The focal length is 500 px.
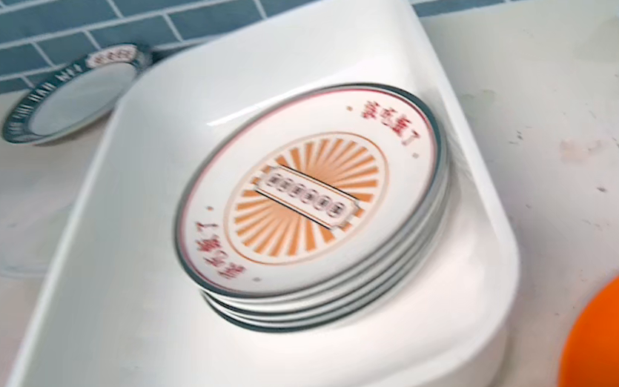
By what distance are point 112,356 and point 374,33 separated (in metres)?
0.307

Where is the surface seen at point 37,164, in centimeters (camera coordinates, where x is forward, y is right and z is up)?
(61.7, -28.1, 2.7)

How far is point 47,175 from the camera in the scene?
0.589 m

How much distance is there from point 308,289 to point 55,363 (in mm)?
137

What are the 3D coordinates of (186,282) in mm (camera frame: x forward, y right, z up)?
(390, -83, -62)

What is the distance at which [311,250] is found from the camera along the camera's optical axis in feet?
0.998

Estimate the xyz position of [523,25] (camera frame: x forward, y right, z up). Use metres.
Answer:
(0.441, 0.202, 0.147)

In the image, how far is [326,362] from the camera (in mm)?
290

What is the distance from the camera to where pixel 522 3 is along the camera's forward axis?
46.7cm

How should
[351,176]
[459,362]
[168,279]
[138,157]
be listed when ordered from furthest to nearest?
[138,157] → [168,279] → [351,176] → [459,362]

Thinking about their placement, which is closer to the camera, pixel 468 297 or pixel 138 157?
pixel 468 297

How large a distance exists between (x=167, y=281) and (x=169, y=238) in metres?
0.037

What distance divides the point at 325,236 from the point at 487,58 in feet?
0.780

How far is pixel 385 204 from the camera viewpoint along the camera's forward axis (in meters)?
0.304

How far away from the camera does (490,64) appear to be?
0.422m

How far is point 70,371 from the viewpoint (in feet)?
0.981

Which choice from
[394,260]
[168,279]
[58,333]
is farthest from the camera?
[168,279]

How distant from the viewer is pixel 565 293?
25.4 centimetres

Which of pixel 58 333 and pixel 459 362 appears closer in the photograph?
pixel 459 362

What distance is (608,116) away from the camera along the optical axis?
0.327 m

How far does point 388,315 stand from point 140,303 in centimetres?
17.6

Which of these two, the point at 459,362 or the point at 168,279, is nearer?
the point at 459,362

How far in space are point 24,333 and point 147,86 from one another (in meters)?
0.202
